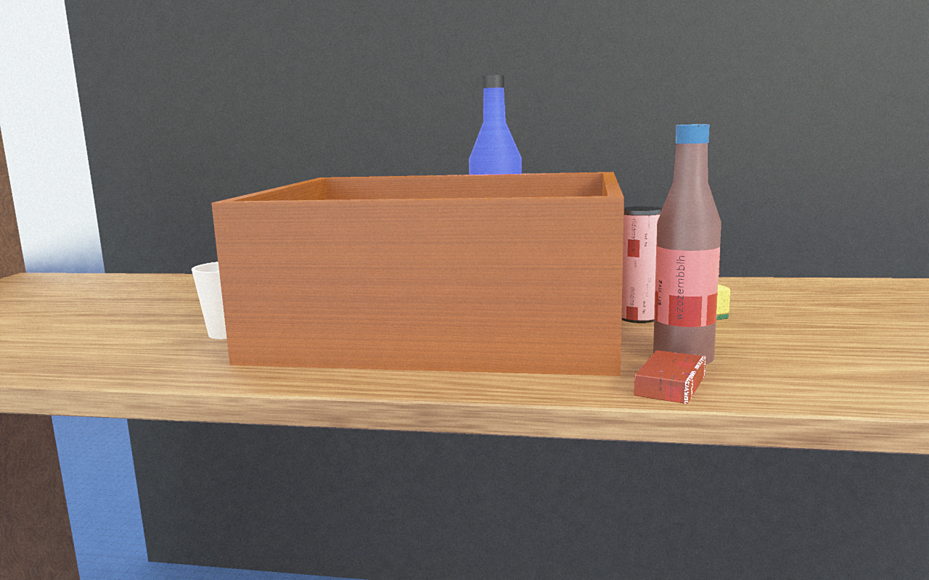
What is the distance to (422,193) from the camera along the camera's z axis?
3.184 feet

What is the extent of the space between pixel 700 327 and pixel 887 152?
2.527 feet

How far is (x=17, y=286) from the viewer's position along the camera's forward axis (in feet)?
3.88

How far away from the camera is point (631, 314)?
0.86 metres

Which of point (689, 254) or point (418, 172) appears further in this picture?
point (418, 172)

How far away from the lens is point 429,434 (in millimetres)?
1501

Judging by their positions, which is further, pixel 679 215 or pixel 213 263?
pixel 213 263

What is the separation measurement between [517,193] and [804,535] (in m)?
0.97

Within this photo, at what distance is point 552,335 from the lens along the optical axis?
2.263 feet

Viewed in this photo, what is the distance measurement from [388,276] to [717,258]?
318mm

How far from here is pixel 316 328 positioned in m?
0.73

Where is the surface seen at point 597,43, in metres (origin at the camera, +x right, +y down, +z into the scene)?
(0.234, -0.433, 1.268)

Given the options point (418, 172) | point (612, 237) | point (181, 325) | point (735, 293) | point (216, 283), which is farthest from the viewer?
point (418, 172)

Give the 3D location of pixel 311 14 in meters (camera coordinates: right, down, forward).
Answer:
(-0.284, -0.512, 1.341)

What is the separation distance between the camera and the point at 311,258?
2.337 ft

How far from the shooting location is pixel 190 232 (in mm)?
1487

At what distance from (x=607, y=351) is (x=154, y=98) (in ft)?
3.76
